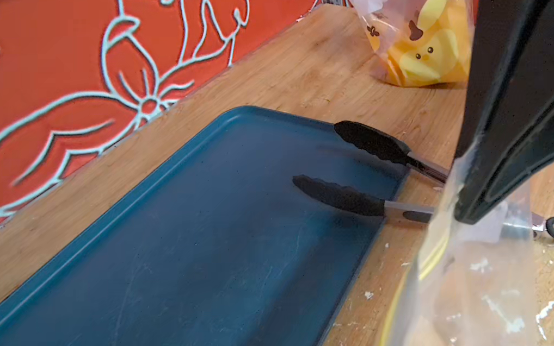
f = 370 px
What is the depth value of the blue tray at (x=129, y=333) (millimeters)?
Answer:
roughly 326 mm
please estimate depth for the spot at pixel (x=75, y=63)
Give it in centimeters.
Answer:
roughly 53.3 cm
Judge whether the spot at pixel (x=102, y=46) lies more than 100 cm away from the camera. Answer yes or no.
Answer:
no
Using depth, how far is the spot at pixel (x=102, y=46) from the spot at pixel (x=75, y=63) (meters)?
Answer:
roughly 0.039 m
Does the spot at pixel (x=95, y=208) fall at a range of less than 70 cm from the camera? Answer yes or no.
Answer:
yes
